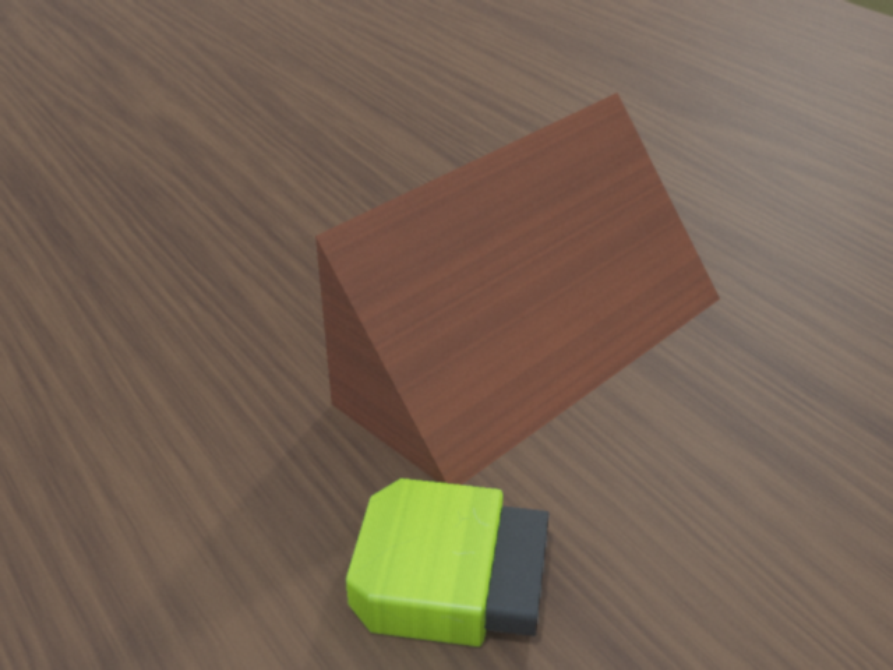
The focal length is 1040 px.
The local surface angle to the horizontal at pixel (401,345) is 49°.
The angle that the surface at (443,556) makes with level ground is 0°.
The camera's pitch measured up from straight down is 53°.
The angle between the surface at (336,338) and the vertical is 0°.
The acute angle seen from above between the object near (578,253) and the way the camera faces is 46°.
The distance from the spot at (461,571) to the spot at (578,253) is 110mm.
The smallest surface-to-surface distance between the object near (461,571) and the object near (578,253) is 9mm.
